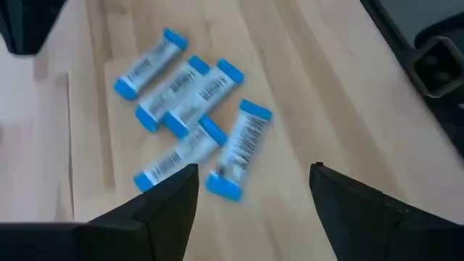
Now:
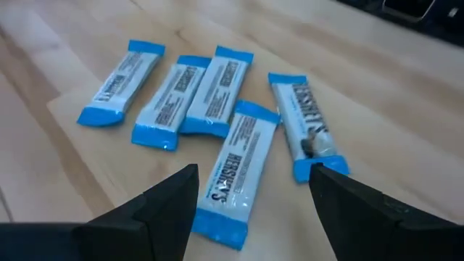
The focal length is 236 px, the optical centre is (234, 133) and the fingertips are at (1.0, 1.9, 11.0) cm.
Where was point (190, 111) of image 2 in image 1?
[174, 110]
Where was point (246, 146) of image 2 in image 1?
[187, 153]
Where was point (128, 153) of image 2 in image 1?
[130, 124]
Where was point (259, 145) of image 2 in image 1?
[195, 155]
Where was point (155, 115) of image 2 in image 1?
[150, 105]
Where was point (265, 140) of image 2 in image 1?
[201, 154]
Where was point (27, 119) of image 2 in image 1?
[91, 73]
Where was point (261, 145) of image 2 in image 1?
[196, 156]
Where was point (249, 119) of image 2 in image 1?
[201, 134]
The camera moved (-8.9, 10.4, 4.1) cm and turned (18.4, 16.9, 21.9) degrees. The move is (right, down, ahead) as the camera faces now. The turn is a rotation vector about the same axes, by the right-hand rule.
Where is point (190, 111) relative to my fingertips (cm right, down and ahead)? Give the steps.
Same point in image 1: (174, 110)
Lens distortion: small
Corrected for the turn = (174, 110) rotated by (-18.4, -16.9, -21.9) degrees = (99, 231)
Parallax in y = 231 - 111 = 120 px
Pixels from centre = 231 - 133 = 98 px
Depth = (focal length * move down - pixels from centre * move ahead) / parallax = (236 * 10.4 - 98 * 4.1) / 120 = (2454.4 - 401.8) / 120 = 2052.6 / 120 = 17.1 cm
Right of the camera = (x - centre x) * depth / focal length = (190 - 234) * 17.1 / 236 = -3.2 cm
Down from the camera = (y - centre y) * depth / focal length = (111 - 133) * 17.1 / 236 = -1.6 cm
From the fingertips = (right, down, depth) - fingertips = (-3.2, -1.6, 17.1) - (1.0, 1.9, 11.0) = (-4.2, -3.5, 6.1) cm
Between the fingers? no
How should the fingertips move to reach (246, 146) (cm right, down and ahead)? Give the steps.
Same point in image 1: (187, 153)
Lens distortion: small
Corrected for the turn = (187, 153) rotated by (-18.4, -16.9, -21.9) degrees = (130, 276)
Parallax in y = 276 - 146 = 130 px
Pixels from centre = 276 - 133 = 143 px
Depth = (focal length * move down - pixels from centre * move ahead) / parallax = (236 * 10.4 - 143 * 4.1) / 130 = (2454.4 - 586.3) / 130 = 1868.1 / 130 = 14.4 cm
Right of the camera = (x - centre x) * depth / focal length = (246 - 234) * 14.4 / 236 = 0.7 cm
Down from the camera = (y - centre y) * depth / focal length = (146 - 133) * 14.4 / 236 = 0.8 cm
From the fingertips = (right, down, depth) - fingertips = (0.7, 0.8, 14.4) - (1.0, 1.9, 11.0) = (-0.3, -1.1, 3.4) cm
Between the fingers? no
